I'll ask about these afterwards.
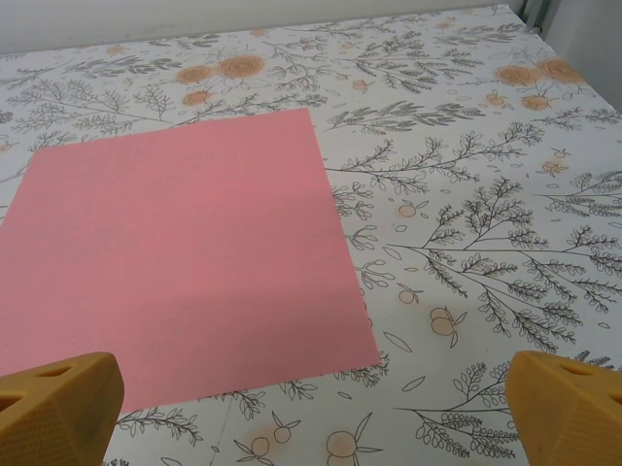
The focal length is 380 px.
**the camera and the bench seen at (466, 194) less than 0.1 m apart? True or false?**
false

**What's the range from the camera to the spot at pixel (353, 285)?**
0.185 m

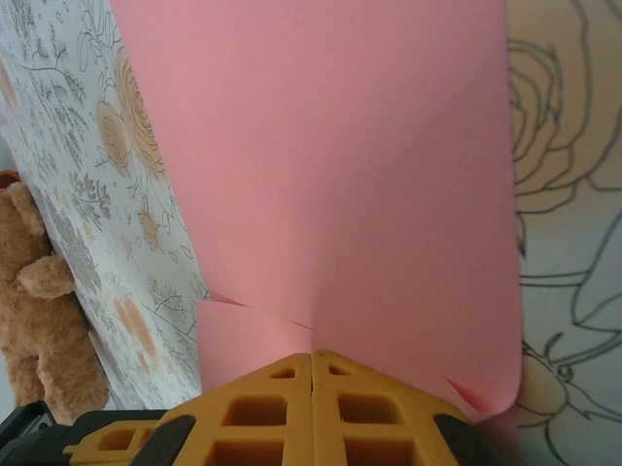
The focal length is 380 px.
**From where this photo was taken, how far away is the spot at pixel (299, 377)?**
0.077 m

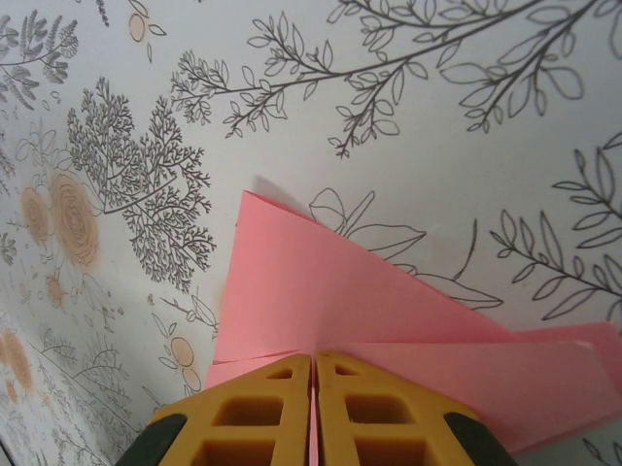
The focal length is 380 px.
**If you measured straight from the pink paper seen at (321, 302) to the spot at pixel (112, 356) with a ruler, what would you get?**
0.126 m

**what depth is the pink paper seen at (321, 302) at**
0.088 m

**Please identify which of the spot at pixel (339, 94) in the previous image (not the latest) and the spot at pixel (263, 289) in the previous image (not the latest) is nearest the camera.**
the spot at pixel (339, 94) in the previous image (not the latest)

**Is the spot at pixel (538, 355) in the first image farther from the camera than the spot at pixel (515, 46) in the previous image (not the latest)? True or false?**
true

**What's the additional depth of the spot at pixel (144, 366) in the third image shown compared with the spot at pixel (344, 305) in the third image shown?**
0.067 m

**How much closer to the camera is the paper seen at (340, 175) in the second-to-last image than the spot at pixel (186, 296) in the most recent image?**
0.056 m

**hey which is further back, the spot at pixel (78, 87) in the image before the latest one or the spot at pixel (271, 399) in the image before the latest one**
the spot at pixel (78, 87) in the image before the latest one

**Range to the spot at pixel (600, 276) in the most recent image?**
0.057 m

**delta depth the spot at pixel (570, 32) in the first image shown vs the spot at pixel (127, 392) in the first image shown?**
0.197 m

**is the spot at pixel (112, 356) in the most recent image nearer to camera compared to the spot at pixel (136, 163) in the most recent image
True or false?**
false

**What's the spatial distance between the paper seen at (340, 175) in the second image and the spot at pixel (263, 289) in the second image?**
0.046 m

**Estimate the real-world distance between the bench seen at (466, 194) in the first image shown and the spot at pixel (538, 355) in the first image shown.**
0.147 m

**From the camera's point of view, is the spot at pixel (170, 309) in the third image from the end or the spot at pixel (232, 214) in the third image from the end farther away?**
the spot at pixel (232, 214) in the third image from the end

